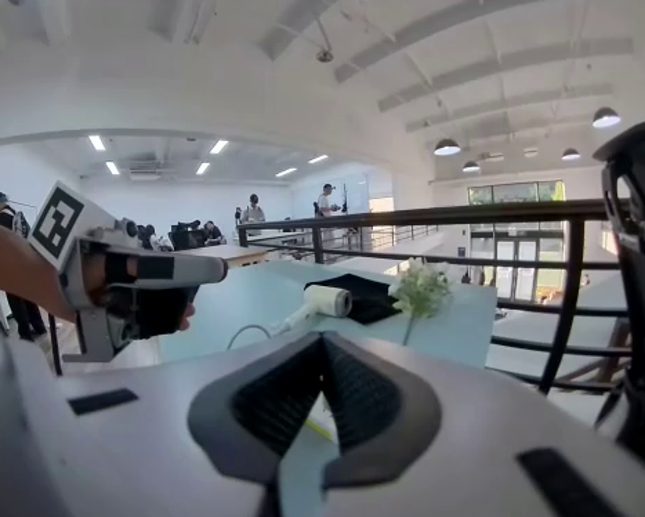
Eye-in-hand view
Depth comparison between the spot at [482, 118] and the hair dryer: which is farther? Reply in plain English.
Between the spot at [482, 118] and the hair dryer, the greater distance from the camera belongs to the spot at [482, 118].
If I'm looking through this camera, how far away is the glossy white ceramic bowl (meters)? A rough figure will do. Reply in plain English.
I can't answer that: there isn't a glossy white ceramic bowl in the photo.
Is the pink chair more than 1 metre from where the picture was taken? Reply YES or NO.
I can't find the pink chair in this picture.
